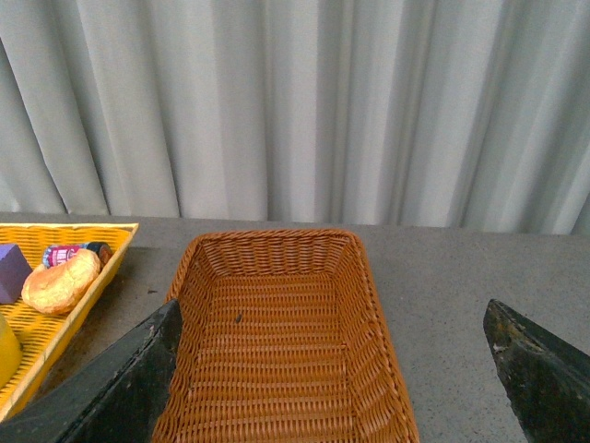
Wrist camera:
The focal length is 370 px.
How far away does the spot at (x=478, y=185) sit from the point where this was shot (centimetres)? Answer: About 67 centimetres.
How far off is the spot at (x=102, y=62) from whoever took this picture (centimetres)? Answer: The camera is 54 centimetres from the spot at (x=102, y=62).
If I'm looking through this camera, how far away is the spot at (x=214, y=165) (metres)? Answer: 0.64 metres from the camera.
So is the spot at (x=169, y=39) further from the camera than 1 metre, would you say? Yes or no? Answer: No
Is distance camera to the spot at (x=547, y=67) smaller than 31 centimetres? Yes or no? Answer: No
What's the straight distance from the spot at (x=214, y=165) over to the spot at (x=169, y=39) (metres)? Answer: Straight line: 0.20 metres.
